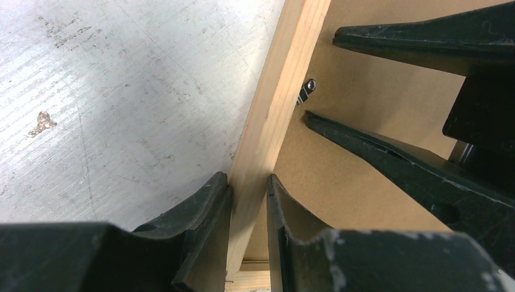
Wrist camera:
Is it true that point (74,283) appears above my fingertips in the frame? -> no
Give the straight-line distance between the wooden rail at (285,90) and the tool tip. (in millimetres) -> 53
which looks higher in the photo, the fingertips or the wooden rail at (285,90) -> the wooden rail at (285,90)
